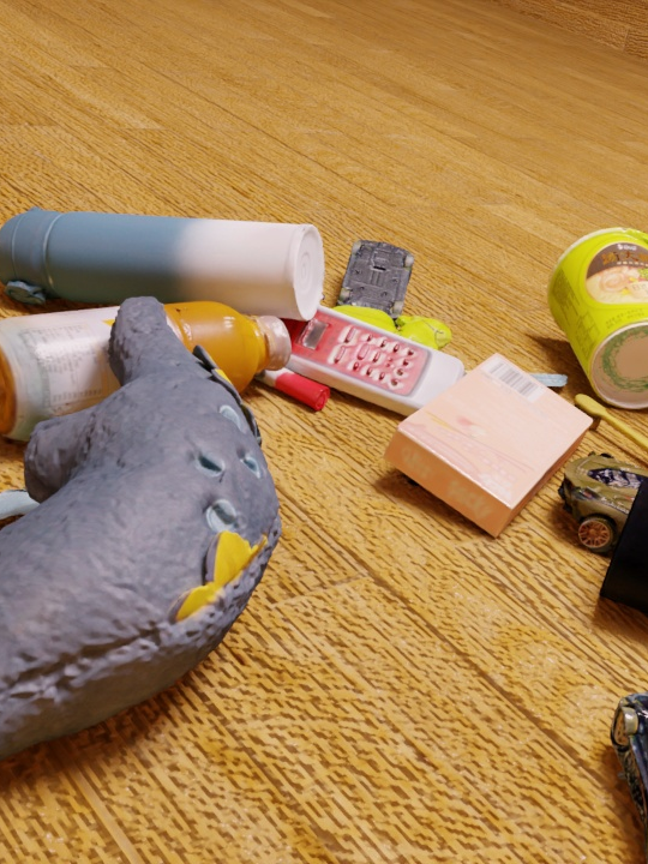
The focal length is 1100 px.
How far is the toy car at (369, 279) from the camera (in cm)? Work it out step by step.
Edges: (387, 243), (364, 321)
True size ≈ 6.6 cm
Size in the image = √((387 − 364)² + (321 − 243)²) = 81 px
Depth = focal length × true size / size in the image = 1100 × 6.6 / 81 = 89.6 cm
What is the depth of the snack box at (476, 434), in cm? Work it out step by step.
Edges: (420, 407), (538, 491)
True size ≈ 9.2 cm
Size in the image = √((538 − 420)² + (491 − 407)²) = 145 px
Depth = focal length × true size / size in the image = 1100 × 9.2 / 145 = 69.8 cm
